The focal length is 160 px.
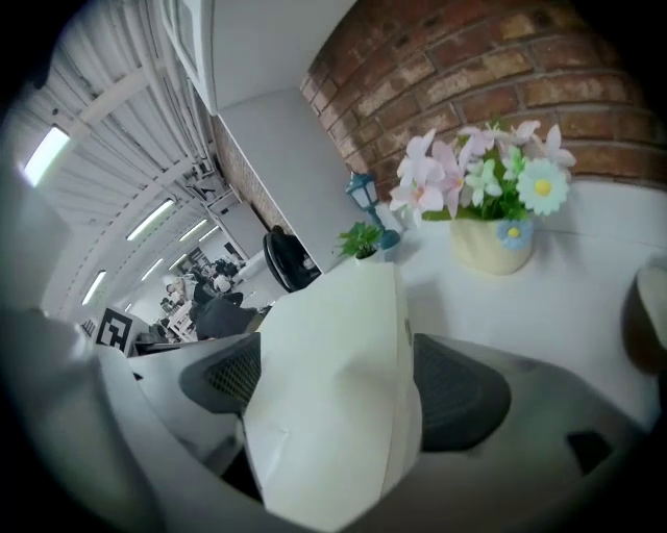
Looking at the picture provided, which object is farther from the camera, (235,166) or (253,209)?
(253,209)

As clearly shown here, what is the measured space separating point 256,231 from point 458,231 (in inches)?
106.85

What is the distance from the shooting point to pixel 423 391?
0.197ft

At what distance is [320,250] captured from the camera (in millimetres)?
426

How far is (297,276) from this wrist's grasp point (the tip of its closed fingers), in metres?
0.713

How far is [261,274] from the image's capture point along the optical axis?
3.718 feet

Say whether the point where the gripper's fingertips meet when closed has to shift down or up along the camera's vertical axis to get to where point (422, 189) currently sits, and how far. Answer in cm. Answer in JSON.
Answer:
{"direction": "up", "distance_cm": 12.7}

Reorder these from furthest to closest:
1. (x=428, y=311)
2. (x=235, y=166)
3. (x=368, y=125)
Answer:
(x=235, y=166) > (x=368, y=125) > (x=428, y=311)

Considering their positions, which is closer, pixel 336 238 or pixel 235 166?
pixel 336 238

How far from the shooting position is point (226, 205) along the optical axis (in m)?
2.550

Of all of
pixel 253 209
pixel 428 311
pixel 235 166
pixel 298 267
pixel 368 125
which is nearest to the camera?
pixel 428 311

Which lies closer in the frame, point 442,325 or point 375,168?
point 442,325

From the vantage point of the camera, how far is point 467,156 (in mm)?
103

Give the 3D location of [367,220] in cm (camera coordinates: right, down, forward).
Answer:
(10.4, -13.4, 49.6)

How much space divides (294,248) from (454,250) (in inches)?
27.39

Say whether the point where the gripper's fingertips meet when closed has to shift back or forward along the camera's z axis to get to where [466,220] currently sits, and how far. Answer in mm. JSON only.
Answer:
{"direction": "forward", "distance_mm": 53}

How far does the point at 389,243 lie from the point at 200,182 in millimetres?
4263

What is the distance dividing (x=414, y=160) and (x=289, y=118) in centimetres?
39.0

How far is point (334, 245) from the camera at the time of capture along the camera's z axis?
44.7 cm

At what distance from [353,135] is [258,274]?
42.24 inches

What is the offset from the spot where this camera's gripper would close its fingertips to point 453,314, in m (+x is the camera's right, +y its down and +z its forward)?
(0.151, 0.012, 0.053)

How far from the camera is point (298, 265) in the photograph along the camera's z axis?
790 millimetres

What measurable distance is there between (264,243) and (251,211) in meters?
1.912

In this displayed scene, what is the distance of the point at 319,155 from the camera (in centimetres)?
38.7

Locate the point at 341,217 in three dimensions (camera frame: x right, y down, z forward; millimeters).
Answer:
(18, -129, 447)

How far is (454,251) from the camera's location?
0.670ft

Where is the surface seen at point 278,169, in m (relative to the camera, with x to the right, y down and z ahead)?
(-0.137, -0.225, 0.340)
